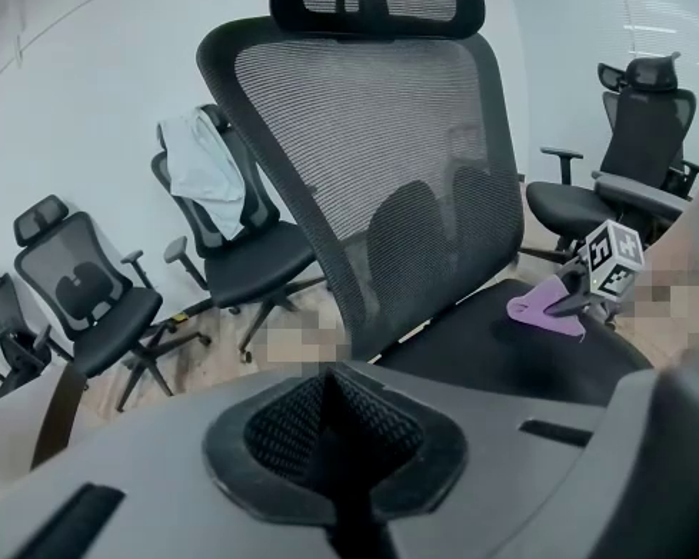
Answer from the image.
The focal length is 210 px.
[INFO] which farther pixel x=256, y=319 or the white garment seen at x=203, y=172: Pixel x=256, y=319
[INFO] pixel x=388, y=117 camera range: 23.9 centimeters
[INFO] distance from camera to pixel x=499, y=388: 32.0 centimeters
[INFO] pixel x=509, y=346 z-depth: 37.2 centimeters
[INFO] pixel x=388, y=117–the white garment seen at x=203, y=172 distance: 94.2 centimeters
[INFO] z offset pixel x=249, y=230 from pixel x=306, y=190: 80.4 centimeters
[INFO] pixel x=176, y=129 z-depth: 65.5 centimeters
